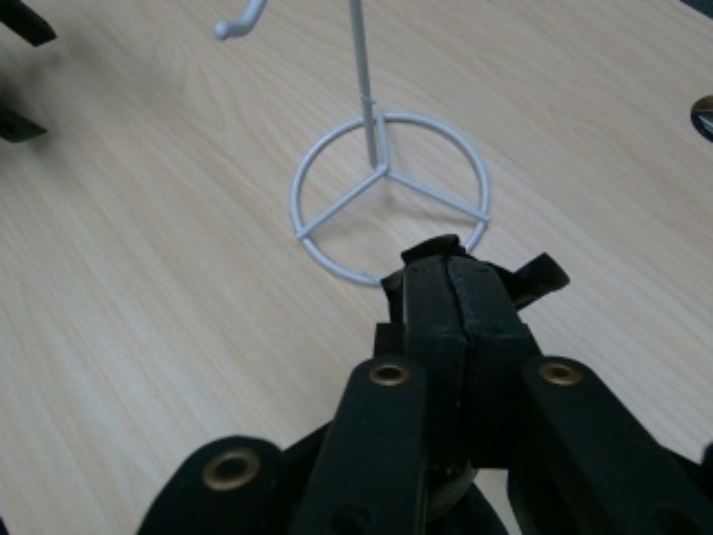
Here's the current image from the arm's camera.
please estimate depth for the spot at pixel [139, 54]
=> Maybe 42.2 centimetres.
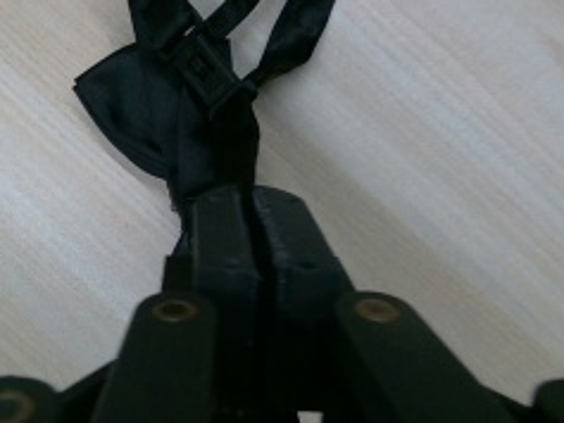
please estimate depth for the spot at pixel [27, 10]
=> Maybe 15.7 centimetres.
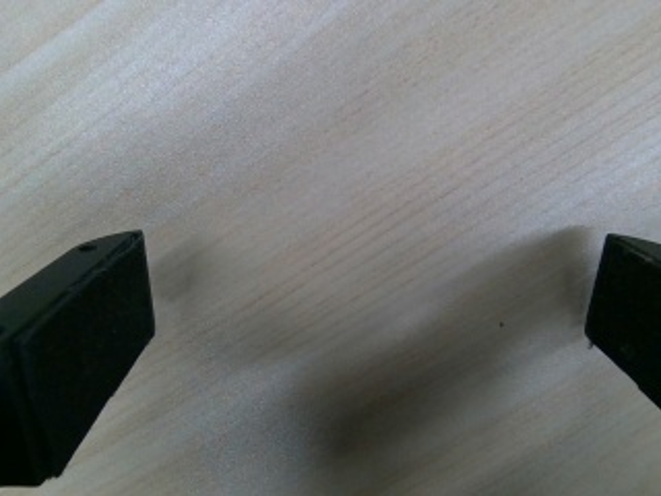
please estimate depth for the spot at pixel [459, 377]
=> Maybe 10.8 centimetres.
